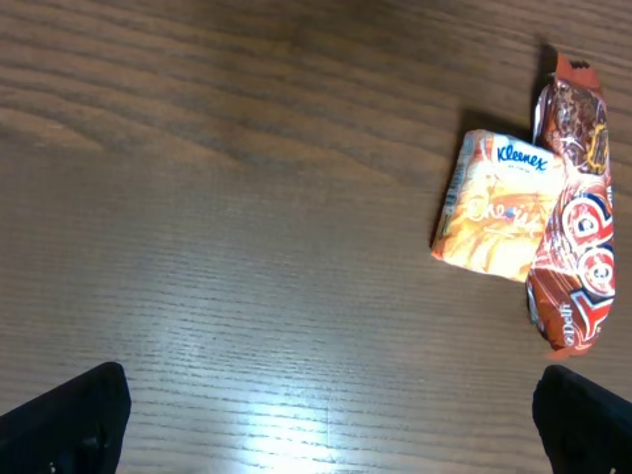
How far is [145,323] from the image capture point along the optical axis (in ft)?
0.80

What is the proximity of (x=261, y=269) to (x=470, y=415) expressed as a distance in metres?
0.17

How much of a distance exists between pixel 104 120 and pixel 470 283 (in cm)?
22.7

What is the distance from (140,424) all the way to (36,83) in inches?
7.64

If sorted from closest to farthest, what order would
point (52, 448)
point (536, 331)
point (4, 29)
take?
point (52, 448) < point (4, 29) < point (536, 331)

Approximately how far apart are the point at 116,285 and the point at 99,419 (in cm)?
16.3

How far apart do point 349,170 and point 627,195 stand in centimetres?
18.1

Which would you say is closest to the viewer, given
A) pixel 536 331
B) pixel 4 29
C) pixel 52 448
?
pixel 52 448

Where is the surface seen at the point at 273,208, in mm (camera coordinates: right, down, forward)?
(-24, -16, 242)

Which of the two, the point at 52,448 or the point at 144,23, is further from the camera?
the point at 144,23

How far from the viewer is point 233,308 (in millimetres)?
247

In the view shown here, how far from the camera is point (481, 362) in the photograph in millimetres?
268

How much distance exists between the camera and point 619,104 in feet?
0.84

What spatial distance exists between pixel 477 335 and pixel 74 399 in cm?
23.8

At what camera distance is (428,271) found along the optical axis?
25.6 cm

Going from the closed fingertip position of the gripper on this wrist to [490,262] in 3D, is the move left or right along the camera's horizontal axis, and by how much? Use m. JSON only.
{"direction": "right", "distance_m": 0.094}

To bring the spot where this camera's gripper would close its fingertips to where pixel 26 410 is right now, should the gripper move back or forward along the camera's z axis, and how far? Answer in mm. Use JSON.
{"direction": "back", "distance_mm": 23}

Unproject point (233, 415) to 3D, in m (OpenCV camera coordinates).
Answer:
(-0.049, 0.106, 0.255)

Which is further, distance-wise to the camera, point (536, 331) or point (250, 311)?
point (536, 331)

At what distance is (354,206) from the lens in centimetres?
24.7

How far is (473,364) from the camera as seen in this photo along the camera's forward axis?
10.53 inches

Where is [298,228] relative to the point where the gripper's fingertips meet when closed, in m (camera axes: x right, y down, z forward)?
(-0.012, -0.039, 0.150)

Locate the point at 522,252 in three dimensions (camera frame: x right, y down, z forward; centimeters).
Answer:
(11.3, 0.8, 23.0)

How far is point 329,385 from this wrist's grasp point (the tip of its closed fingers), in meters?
0.17

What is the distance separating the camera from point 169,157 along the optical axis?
0.23 metres

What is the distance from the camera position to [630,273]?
0.889ft

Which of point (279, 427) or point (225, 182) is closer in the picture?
point (225, 182)
